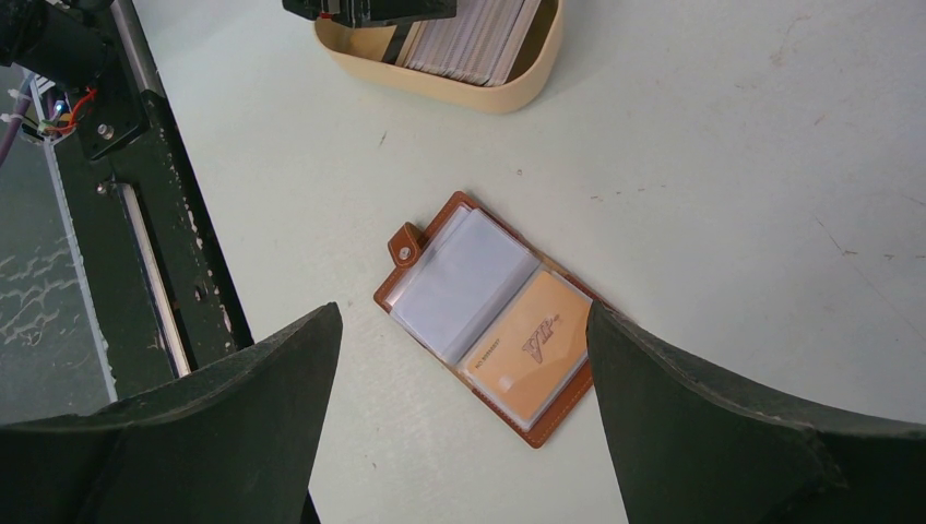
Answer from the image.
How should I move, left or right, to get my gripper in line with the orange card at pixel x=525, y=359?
right
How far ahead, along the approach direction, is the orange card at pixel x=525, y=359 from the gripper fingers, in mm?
65 mm
